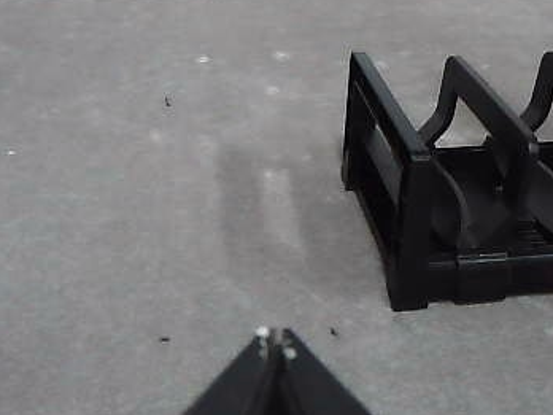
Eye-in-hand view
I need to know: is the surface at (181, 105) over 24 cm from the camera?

yep

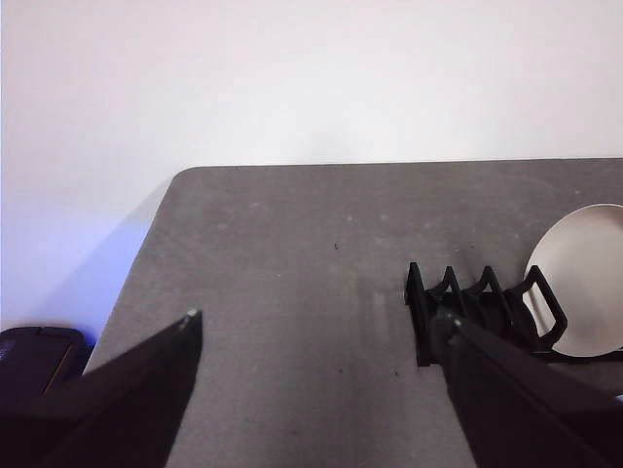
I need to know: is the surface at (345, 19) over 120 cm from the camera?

nope

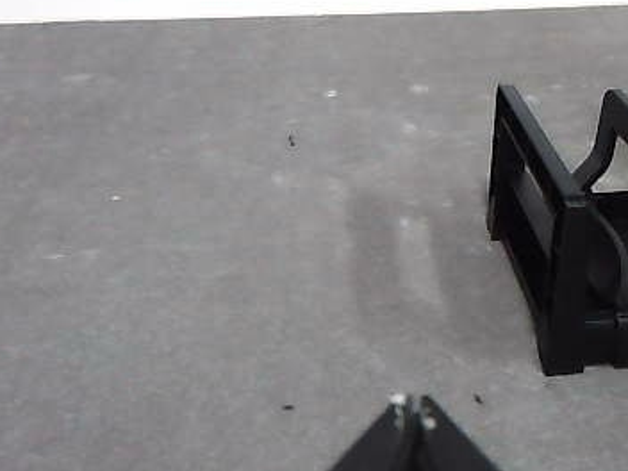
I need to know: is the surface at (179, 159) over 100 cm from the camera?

nope

